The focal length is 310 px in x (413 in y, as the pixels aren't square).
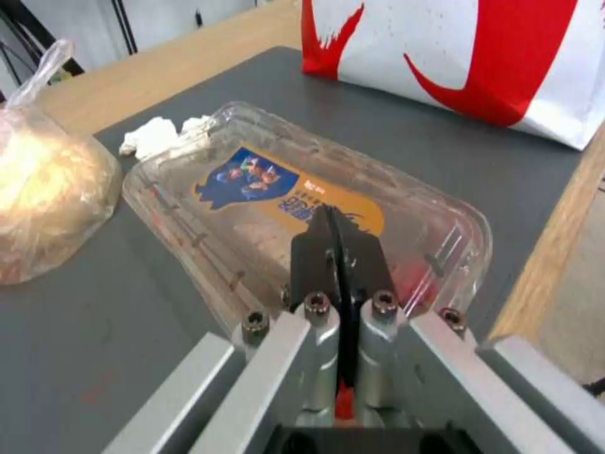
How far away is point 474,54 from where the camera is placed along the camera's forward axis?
0.715ft

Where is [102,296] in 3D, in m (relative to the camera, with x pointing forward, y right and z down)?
(0.186, -0.122, 0.031)

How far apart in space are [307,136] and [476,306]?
175 millimetres

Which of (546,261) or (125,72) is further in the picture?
(125,72)

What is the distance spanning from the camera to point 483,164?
0.732ft

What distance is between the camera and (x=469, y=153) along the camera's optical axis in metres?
0.23

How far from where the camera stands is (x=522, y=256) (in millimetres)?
169

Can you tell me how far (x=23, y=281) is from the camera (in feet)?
0.66

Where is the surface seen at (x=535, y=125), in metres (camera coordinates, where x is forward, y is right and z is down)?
(0.222, 0.172, -0.057)

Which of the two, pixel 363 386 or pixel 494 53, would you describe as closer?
pixel 363 386

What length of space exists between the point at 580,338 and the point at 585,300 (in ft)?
0.47

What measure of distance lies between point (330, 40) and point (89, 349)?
0.28 metres

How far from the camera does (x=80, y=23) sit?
2417mm

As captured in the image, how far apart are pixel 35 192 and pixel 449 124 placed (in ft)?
1.04

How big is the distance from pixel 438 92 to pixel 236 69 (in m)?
0.28

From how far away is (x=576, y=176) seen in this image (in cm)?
20.5

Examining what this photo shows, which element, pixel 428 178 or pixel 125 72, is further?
pixel 125 72

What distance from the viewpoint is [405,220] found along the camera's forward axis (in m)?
0.21

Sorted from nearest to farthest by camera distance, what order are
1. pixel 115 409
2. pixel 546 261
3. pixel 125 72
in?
1. pixel 115 409
2. pixel 546 261
3. pixel 125 72

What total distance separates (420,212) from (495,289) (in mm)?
62

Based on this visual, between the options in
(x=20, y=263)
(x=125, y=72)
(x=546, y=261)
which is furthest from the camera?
(x=125, y=72)

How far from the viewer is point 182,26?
3.02m

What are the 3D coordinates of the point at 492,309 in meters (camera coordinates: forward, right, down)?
(0.151, 0.095, 0.030)
